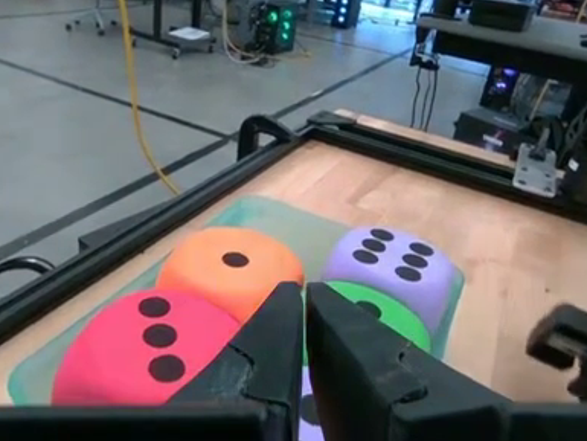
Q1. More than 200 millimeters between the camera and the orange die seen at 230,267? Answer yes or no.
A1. Yes.

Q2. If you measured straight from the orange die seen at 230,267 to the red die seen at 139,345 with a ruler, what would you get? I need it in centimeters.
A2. Close to 8.1 centimeters.

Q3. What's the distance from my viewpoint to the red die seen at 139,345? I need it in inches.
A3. Approximately 9.4 inches.

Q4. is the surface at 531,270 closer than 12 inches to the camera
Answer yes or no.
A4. No.

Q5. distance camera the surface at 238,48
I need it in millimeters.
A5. That's 4899 millimeters.

